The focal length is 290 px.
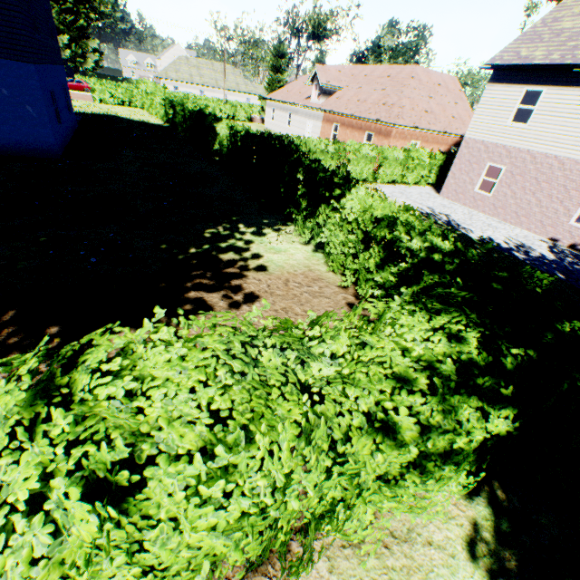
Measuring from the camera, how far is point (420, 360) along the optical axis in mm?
2785

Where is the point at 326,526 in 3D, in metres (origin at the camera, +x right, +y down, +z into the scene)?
(0.34, 2.19, 2.70)

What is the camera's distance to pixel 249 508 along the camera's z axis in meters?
1.61

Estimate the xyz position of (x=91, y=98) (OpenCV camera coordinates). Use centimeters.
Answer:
(-2366, -2291, 3466)

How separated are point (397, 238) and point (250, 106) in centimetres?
6248

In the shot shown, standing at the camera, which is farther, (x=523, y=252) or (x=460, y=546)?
(x=523, y=252)

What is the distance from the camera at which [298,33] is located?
56.5 metres

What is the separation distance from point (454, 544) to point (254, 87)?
258 feet

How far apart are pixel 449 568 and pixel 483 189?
23.6m

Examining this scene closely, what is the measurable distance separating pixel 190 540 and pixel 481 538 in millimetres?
3640

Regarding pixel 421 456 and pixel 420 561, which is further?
pixel 420 561

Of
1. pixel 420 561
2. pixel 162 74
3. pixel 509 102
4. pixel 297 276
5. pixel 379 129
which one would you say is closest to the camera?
pixel 420 561

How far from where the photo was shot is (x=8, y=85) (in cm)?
1158

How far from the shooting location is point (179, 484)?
152cm

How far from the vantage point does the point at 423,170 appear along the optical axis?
20281 millimetres

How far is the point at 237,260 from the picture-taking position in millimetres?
7973

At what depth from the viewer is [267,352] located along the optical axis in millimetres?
2535

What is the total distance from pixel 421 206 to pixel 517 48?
9.11m

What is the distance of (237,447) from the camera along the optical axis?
6.13 ft

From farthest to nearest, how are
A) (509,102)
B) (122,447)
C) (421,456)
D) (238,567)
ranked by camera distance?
(509,102) > (238,567) > (421,456) > (122,447)

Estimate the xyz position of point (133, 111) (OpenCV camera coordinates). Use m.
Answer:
(-17.74, -20.21, 32.91)

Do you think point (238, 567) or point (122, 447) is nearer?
point (122, 447)

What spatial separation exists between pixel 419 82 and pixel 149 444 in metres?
31.5
